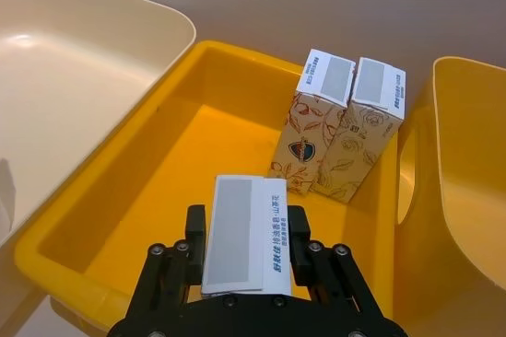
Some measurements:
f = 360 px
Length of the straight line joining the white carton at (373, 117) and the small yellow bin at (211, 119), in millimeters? approx. 163mm
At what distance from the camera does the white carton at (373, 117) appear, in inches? approx. 9.3in
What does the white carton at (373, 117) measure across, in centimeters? approx. 3.4cm
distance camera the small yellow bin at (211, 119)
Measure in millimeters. approx. 356mm
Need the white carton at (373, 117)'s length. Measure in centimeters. approx. 11.1cm
